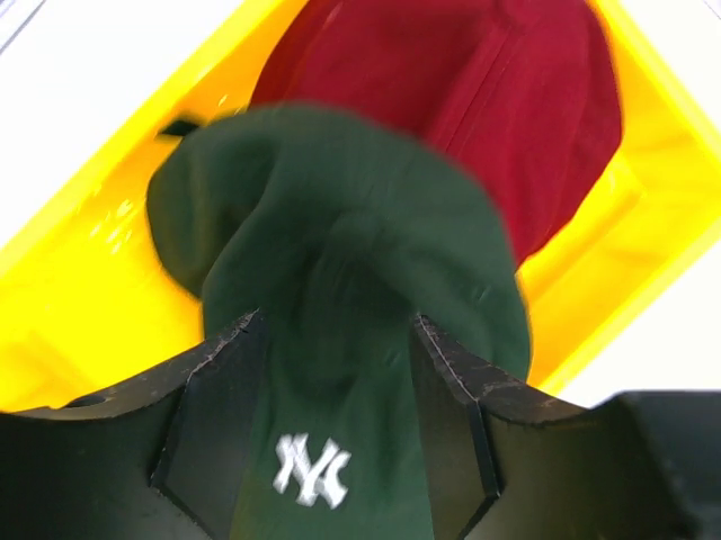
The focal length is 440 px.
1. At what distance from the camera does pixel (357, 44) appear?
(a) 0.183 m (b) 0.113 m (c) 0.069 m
(a)
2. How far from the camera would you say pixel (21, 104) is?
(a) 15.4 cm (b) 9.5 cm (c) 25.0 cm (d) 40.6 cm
(c)
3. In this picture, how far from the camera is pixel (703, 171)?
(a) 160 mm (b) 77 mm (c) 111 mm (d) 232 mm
(d)
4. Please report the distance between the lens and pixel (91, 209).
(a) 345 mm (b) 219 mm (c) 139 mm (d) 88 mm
(b)
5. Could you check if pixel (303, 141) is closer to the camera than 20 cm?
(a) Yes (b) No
(a)
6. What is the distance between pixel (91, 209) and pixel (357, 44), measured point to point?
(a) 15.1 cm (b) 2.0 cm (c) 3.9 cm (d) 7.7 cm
(a)
